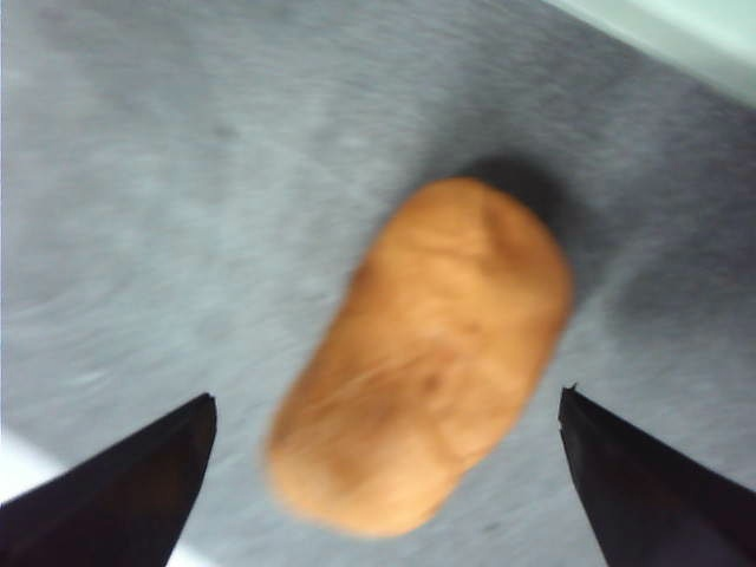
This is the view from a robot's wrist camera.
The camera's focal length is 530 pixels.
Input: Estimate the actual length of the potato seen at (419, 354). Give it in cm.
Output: approx. 8.7cm
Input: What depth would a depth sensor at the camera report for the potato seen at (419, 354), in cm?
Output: approx. 11.7cm
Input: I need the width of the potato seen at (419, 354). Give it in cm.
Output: approx. 4.8cm
